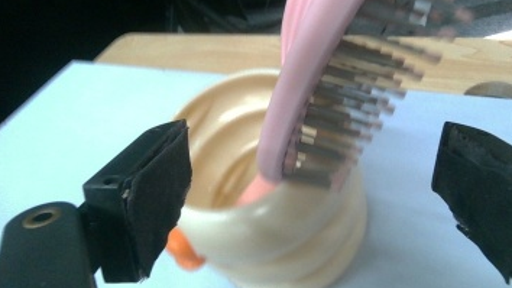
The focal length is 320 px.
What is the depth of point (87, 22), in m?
1.175
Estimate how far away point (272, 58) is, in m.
0.366
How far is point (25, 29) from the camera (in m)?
1.003
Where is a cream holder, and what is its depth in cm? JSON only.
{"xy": [276, 238], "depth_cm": 12.5}
